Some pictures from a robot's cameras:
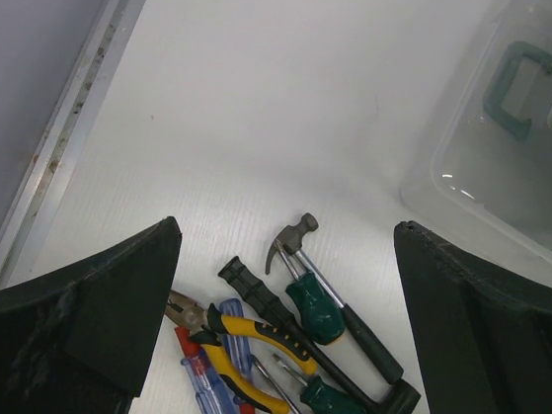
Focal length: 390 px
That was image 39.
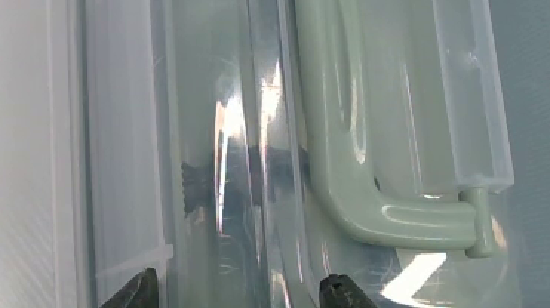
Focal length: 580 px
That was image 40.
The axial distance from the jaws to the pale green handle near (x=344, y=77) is 54 mm.
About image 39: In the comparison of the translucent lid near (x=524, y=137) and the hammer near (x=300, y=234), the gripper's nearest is the hammer.
